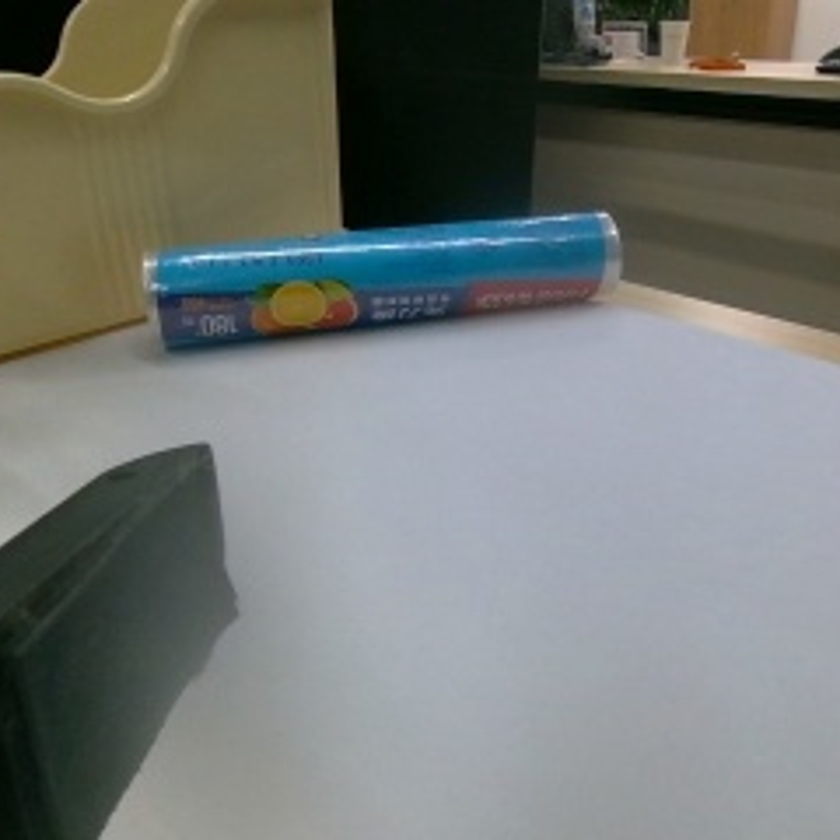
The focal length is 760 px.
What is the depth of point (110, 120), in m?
0.433
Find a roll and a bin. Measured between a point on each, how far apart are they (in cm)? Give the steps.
Roll: at (383, 274), depth ≈ 47.0 cm
Bin: at (57, 173), depth ≈ 42.3 cm
Gap in the image plane ≈ 18.1 cm
Depth gap = 47.0 - 42.3 = 4.7 cm
Distance = sqrt(gap in the image plane^2 + depth gap^2) = sqrt(18.1^2 + 4.7^2) = 18.7 cm
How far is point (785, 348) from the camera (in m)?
0.489
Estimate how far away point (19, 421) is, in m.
0.379
